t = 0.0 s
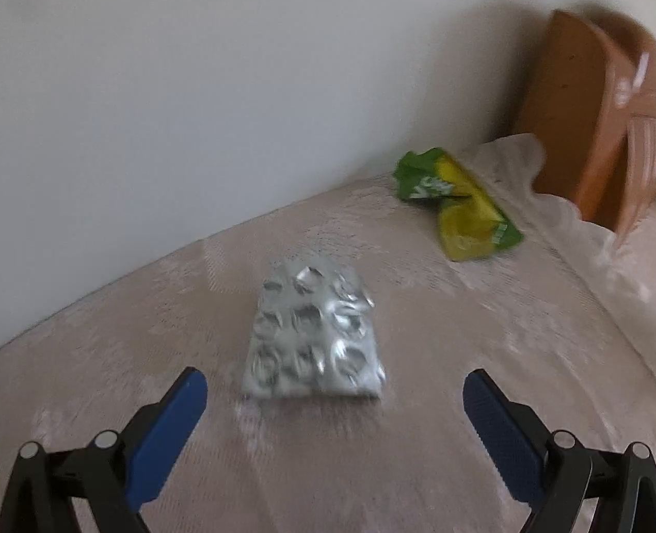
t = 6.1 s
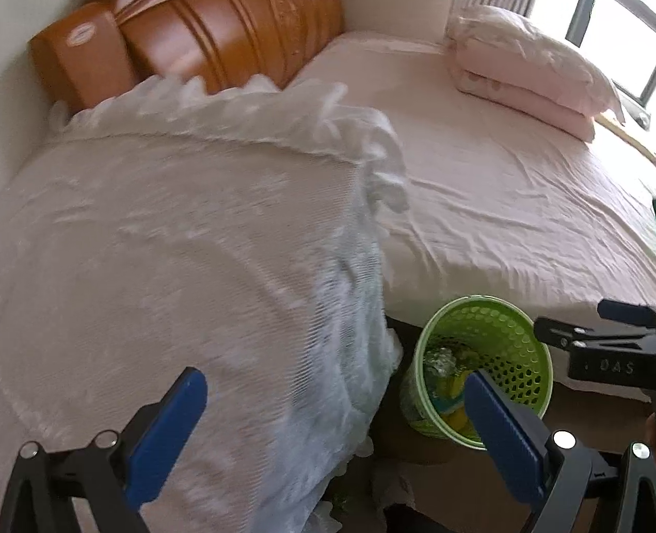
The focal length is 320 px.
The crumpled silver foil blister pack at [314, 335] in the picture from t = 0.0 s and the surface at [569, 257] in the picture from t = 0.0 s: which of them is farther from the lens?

The surface at [569, 257] in the picture from t = 0.0 s.

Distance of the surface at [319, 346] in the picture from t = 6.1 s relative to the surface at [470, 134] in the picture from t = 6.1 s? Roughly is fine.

892 mm.

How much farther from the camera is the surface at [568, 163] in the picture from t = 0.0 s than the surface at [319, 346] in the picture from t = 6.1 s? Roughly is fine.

35 mm.

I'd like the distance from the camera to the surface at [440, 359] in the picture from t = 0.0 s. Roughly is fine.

167 mm.

